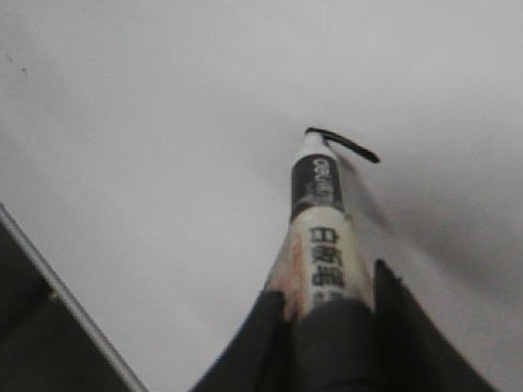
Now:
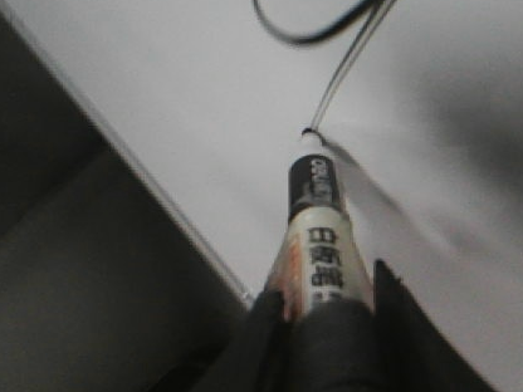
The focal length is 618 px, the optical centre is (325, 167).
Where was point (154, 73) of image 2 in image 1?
[151, 271]
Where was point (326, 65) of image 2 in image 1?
hidden
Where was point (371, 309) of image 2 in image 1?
on the gripper
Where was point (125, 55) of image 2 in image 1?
[122, 253]
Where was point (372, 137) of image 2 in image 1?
hidden
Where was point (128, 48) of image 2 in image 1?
[127, 248]
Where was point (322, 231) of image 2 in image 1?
moved
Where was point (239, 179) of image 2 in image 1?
hidden
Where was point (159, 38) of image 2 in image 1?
[163, 245]
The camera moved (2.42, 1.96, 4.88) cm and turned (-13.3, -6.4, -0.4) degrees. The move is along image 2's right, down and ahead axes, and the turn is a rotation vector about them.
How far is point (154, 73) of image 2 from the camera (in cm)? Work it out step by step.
Match in image 1: (151, 271)
Lens distortion: small
Without the rotation = (151, 271) rotated by (13.3, 6.4, 0.4) degrees = (225, 125)
Parallax in x = 225 − 154 = 71 px
Pixels from centre = 225 − 325 = -100 px
Depth = (focal length × move right − pixels from centre × move ahead) ÷ parallax = (618 × 2.42 − (-100) × 4.88) ÷ 71 = (1495.56 − (-488)) ÷ 71 = 1983.56 ÷ 71 = 27.9 cm
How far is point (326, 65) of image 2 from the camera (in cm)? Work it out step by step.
Match in image 1: hidden, so can't triangulate
Depth by eye ≈ 17.4 cm
